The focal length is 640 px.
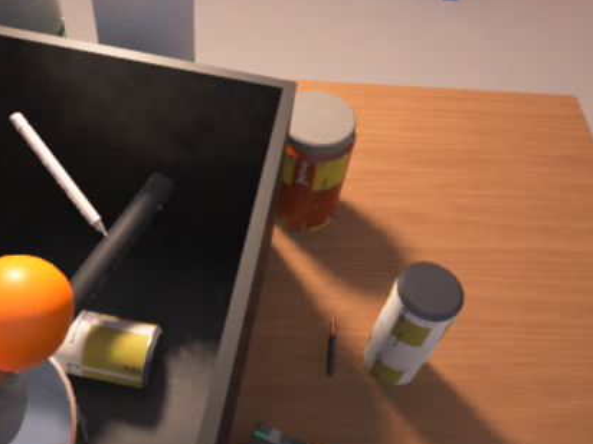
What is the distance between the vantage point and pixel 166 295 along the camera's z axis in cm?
61.0

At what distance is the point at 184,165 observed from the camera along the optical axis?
1.882 feet

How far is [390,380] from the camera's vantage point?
0.578 metres

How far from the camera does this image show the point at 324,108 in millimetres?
597

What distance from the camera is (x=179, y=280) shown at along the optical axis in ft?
2.038

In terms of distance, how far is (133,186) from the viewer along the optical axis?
1.999ft

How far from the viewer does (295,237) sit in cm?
67.3

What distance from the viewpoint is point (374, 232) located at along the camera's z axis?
69.0cm

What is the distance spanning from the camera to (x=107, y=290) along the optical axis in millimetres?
605
